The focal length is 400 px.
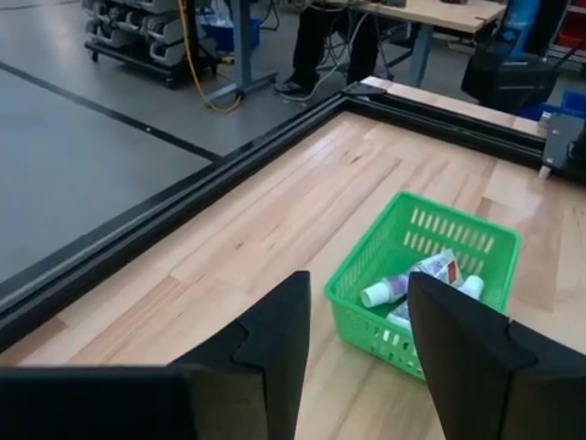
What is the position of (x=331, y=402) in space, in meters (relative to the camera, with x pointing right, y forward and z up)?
(0.026, 0.262, -0.123)

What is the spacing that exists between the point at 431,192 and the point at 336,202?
12.2 cm

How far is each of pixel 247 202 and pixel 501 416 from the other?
0.39 m

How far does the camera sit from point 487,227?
12.89 inches

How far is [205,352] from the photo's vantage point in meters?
0.07

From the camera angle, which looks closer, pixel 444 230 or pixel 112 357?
pixel 112 357

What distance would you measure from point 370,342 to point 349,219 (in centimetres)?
16.6

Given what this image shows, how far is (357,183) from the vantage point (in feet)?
1.55

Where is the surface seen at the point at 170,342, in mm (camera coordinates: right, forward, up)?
(-89, 295, -90)

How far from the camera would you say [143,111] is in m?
2.59

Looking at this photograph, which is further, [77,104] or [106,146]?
[77,104]

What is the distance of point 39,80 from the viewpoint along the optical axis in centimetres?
289.4

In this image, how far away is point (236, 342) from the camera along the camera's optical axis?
0.07 meters

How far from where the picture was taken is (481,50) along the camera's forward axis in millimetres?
2112

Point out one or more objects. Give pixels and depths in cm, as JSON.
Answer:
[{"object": "green basket", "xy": [469, 251], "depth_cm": 34.4}]

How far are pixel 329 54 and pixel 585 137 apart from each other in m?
2.82

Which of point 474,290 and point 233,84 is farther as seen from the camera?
point 233,84

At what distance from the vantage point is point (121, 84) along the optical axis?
2897 mm
